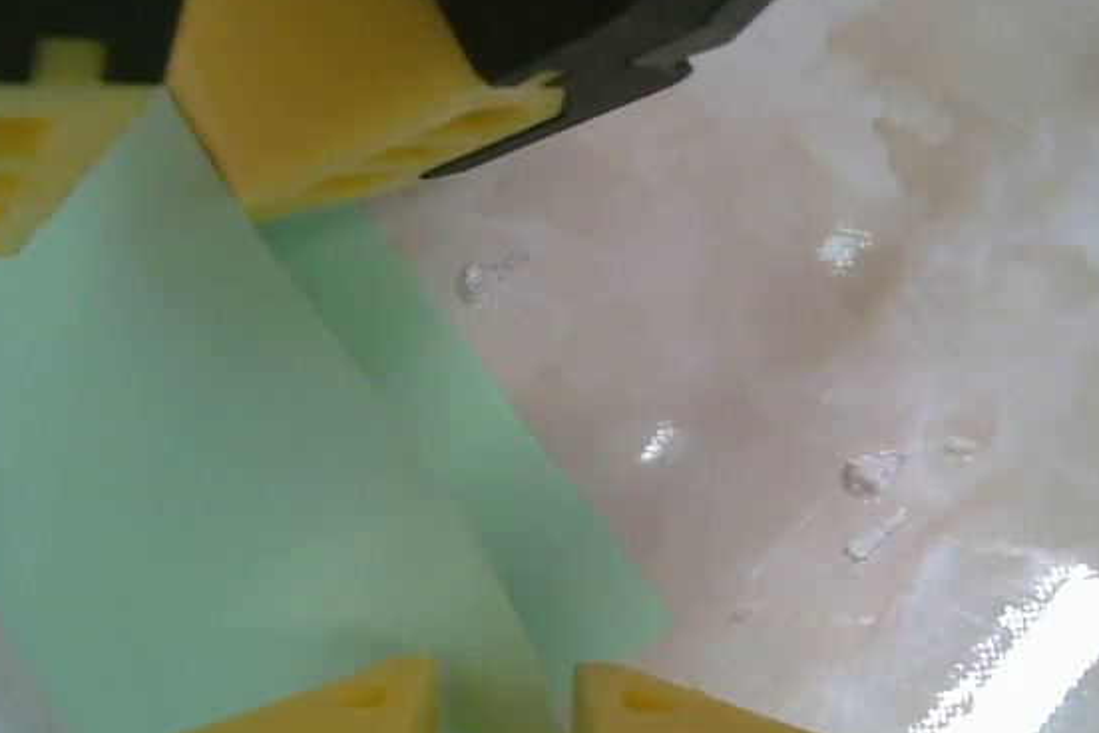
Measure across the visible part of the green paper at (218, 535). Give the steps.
True size: about 7.8 cm
Edge pixels: (23, 651), (400, 428)
Apparent size = sqrt((400 - 23)^2 + (651 - 428)^2) = 438 px
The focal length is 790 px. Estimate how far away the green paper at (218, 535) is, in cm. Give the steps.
Depth = focal length * true size / apparent size = 790 * 7.8 / 438 = 14.1 cm
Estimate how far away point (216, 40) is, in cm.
6.7
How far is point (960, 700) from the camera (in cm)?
12.0
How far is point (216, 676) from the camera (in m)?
0.133
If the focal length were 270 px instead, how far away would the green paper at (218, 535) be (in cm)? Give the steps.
Depth = focal length * true size / apparent size = 270 * 7.8 / 438 = 4.8 cm
